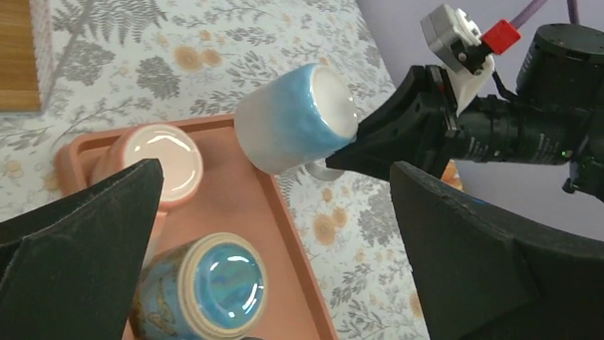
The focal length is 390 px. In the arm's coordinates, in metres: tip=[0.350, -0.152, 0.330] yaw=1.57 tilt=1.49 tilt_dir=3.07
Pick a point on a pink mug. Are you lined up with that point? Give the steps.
Pink mug: pixel (164, 143)
Where the gripper would land, going straight down: (70, 288)
Error right in the picture: about 0.024 m
Error up in the picture: about 0.110 m
Picture right, in the arm's axes = (cos(yaw), sin(yaw)) = (cos(1.57), sin(1.57)) = (0.001, 1.000)
Picture up, in the arm's axes = (-sin(yaw), cos(yaw)) = (-1.000, 0.001)
Move = error right * picture right + error up * picture up = 0.024 * (0.001, 1.000) + 0.110 * (-1.000, 0.001) = (-0.110, 0.024) m
Goal = tip + move = (0.350, -0.152) + (-0.110, 0.024) = (0.240, -0.128) m
Length of the move = sqrt((-0.110)^2 + 0.024^2) = 0.113 m
Lined up (within 0.02 m)? 0.113 >= 0.02, so no
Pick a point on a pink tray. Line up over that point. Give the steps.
Pink tray: pixel (238, 200)
Where the gripper would land, going straight down: (70, 288)
Error right in the picture: about 0.160 m
Error up in the picture: about 0.119 m
Picture right, in the arm's axes = (cos(yaw), sin(yaw)) = (cos(1.57), sin(1.57)) = (0.001, 1.000)
Picture up, in the arm's axes = (-sin(yaw), cos(yaw)) = (-1.000, 0.001)
Move = error right * picture right + error up * picture up = 0.160 * (0.001, 1.000) + 0.119 * (-1.000, 0.001) = (-0.119, 0.160) m
Goal = tip + move = (0.350, -0.152) + (-0.119, 0.160) = (0.231, 0.008) m
Length of the move = sqrt((-0.119)^2 + 0.160^2) = 0.199 m
Already lined up (within 0.02 m)? 0.199 >= 0.02, so no
